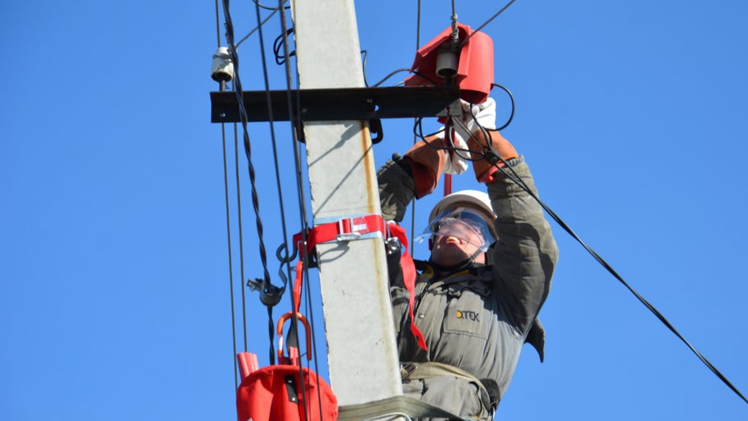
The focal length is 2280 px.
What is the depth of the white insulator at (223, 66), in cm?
946.9
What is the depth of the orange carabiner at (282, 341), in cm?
857.0
